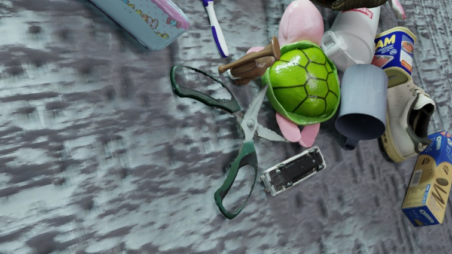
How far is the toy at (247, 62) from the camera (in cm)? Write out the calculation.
Edge pixels: (219, 73), (278, 41)
Real size parallel to the image plane ≈ 9.8 cm
Size in pixels = √((278 − 219)² + (73 − 41)²) = 67 px
Focal length ≈ 550 px
Distance = focal length × real size ÷ size in pixels = 550 × 9.8 ÷ 67 = 80.4 cm
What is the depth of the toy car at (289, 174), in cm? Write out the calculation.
Edge pixels: (264, 186), (323, 156)
Real size parallel to the image plane ≈ 9.9 cm
Size in pixels = √((323 − 264)² + (186 − 156)²) = 66 px
Distance = focal length × real size ÷ size in pixels = 550 × 9.9 ÷ 66 = 82.5 cm
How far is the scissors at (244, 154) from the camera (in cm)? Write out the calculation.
Edge pixels: (176, 64), (234, 218)
Real size parallel to the image plane ≈ 22.4 cm
Size in pixels = √((234 − 176)² + (218 − 64)²) = 165 px
Distance = focal length × real size ÷ size in pixels = 550 × 22.4 ÷ 165 = 74.7 cm
